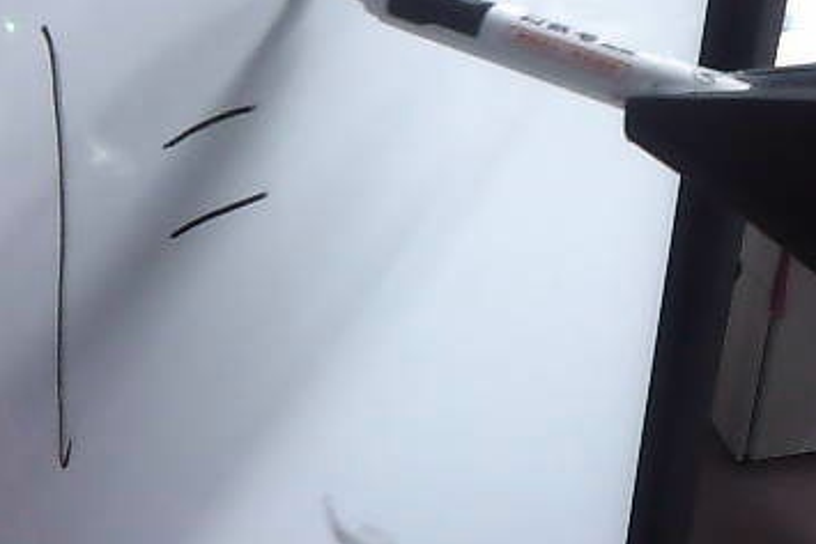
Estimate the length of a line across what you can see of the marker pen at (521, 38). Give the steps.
Actual size ≈ 1.4 cm
Endpoints: (512, 68), (530, 13)
Apparent size = √((530 − 512)² + (68 − 13)²) = 58 px
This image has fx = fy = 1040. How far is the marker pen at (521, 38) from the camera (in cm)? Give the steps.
Depth = focal length × actual size / apparent size = 1040 × 1.4 / 58 = 25.1 cm
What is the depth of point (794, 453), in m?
1.647
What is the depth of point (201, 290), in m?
0.308
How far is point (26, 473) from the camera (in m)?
0.289
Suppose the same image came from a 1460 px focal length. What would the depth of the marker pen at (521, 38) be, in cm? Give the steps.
Depth = focal length × actual size / apparent size = 1460 × 1.4 / 58 = 35.2 cm
